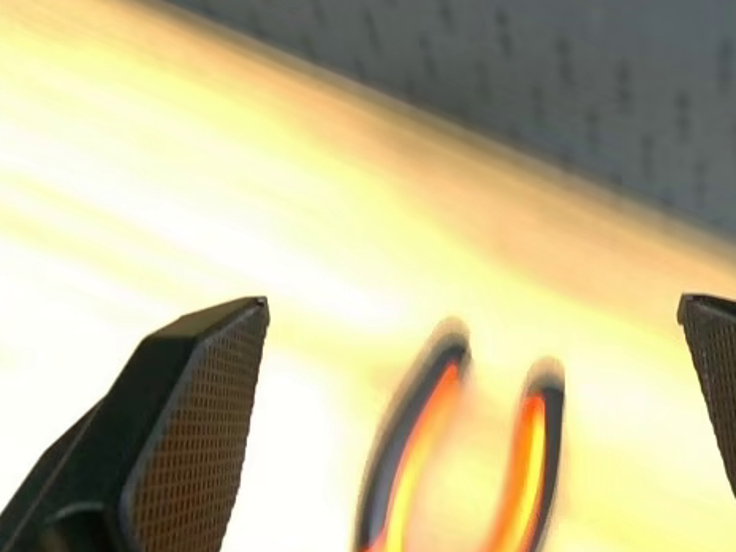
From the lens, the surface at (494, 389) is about 22.1 cm away.
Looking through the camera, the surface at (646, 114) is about 23.0 cm away.
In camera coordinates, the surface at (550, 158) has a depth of 26.9 cm.
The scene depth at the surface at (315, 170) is 25.3 cm.
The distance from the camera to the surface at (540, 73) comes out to 23.4 cm.
